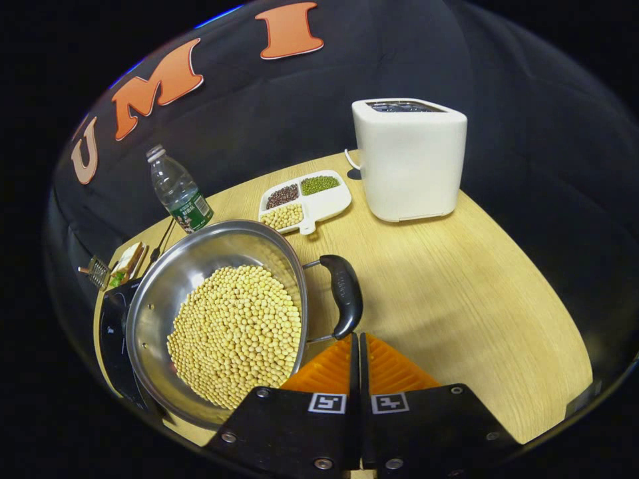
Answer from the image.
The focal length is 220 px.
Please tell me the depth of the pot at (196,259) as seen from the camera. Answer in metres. 0.278 m.
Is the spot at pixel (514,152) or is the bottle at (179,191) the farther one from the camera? The spot at pixel (514,152).
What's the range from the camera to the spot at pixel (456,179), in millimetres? 203 mm.
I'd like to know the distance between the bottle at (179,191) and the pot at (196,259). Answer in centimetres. 11.5 cm.
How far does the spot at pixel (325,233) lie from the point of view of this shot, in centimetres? 29.8 cm.
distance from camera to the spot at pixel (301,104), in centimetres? 46.9 cm.
